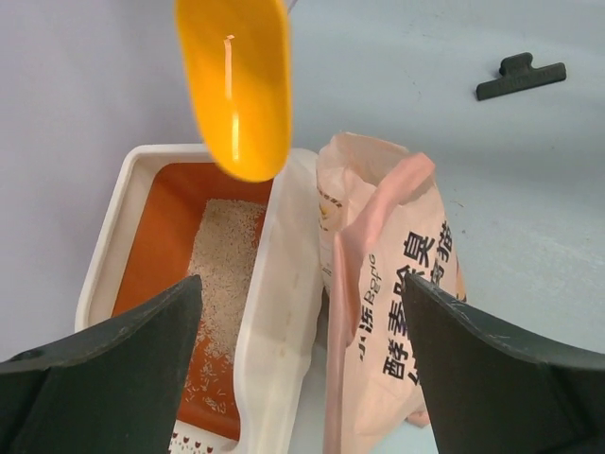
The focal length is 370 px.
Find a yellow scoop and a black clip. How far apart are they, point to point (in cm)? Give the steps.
Yellow scoop: pixel (233, 40), depth: about 20.4 cm
Black clip: pixel (520, 76), depth: about 46.9 cm
Gap across the image: about 32.8 cm
Depth gap = 46.9 - 20.4 = 26.5 cm
Distance = sqrt(gap across the image^2 + depth gap^2) = sqrt(32.8^2 + 26.5^2) = 42.2 cm
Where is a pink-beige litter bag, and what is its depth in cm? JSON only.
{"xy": [385, 207], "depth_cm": 18.9}
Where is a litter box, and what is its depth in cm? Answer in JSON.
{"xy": [166, 183], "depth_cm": 52.7}
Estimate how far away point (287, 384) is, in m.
0.36
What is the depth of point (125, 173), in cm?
45.6
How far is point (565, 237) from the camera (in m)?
0.41
